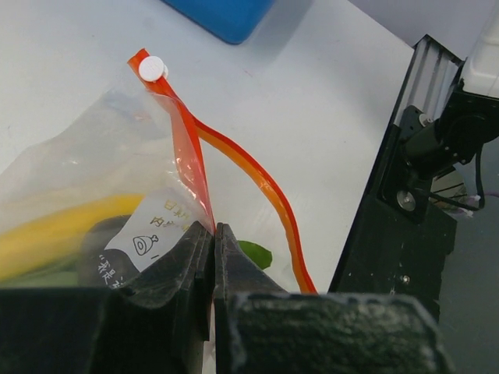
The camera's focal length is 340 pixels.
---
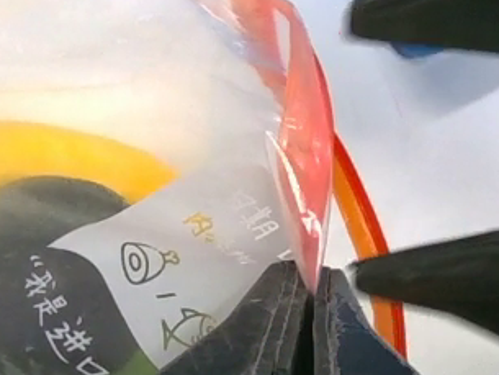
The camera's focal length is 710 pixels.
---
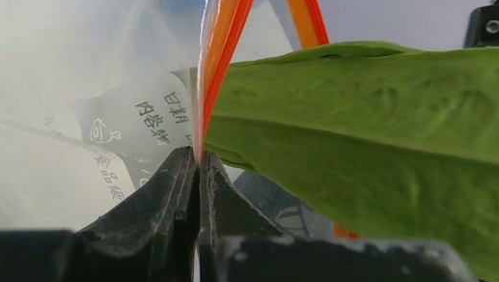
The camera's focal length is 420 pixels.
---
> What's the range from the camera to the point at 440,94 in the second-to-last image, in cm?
Roughly 56.0 cm
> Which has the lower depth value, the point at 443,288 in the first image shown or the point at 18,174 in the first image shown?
The point at 18,174 in the first image shown
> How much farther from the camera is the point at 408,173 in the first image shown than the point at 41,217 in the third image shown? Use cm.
12.6 cm
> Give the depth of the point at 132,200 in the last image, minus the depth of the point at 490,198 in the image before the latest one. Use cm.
-46.7 cm
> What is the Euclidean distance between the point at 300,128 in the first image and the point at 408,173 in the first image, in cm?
Roughly 16.8 cm
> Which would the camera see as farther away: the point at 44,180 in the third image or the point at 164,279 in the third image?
The point at 44,180 in the third image
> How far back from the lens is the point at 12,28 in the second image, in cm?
Roughly 34.2 cm
